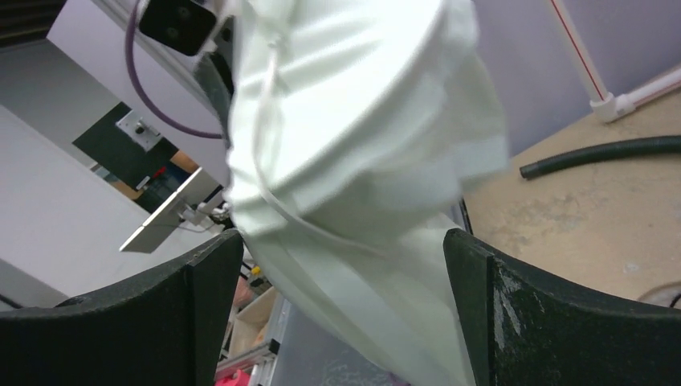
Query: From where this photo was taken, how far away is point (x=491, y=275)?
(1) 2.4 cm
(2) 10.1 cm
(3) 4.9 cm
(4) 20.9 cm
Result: (2)
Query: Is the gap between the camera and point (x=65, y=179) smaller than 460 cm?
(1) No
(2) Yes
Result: (2)
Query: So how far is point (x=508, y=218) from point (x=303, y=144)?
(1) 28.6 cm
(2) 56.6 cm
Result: (2)
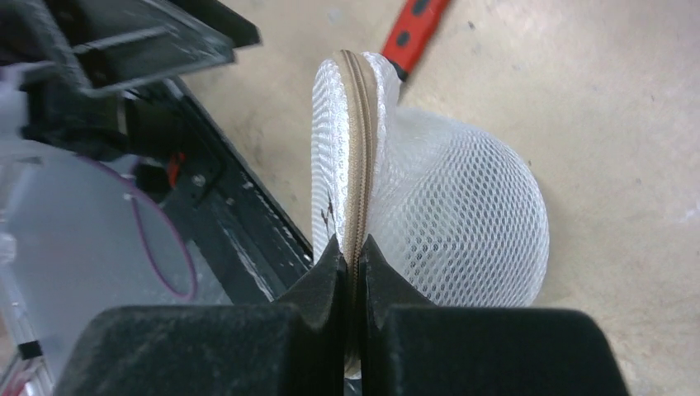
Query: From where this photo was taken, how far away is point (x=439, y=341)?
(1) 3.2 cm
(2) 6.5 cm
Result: (1)
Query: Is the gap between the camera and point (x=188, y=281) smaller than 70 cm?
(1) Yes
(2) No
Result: (1)
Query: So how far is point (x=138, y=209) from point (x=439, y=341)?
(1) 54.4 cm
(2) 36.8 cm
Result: (1)
